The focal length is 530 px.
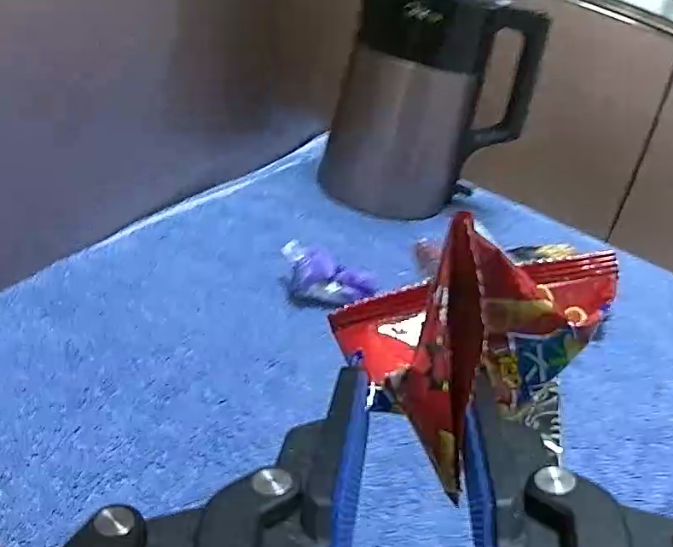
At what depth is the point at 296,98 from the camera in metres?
0.608

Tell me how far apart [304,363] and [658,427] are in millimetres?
274

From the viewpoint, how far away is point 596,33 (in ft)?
3.154

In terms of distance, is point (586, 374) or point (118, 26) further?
point (586, 374)

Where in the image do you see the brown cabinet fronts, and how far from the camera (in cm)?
(98, 80), 35.7 cm

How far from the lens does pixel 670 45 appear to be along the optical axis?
878 mm

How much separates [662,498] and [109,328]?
0.401 meters

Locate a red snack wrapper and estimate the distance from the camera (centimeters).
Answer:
(464,343), 10.3 centimeters

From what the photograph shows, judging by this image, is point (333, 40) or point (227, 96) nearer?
point (227, 96)

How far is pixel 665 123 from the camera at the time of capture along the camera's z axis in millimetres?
959

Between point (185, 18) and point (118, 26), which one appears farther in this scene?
point (185, 18)

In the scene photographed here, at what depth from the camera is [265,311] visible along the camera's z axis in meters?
0.397

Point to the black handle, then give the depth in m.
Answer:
(525, 78), 0.496 m

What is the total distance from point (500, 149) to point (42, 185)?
1084 mm

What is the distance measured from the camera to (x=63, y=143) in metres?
0.356

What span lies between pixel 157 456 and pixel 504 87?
1.125 metres

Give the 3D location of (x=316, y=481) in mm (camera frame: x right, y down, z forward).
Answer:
(-4, 34, 80)

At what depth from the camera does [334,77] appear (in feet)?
2.156

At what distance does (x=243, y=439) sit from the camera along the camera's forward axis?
29.9 cm

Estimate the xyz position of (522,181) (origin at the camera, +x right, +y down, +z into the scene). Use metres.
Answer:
(0.454, -0.226, 1.214)
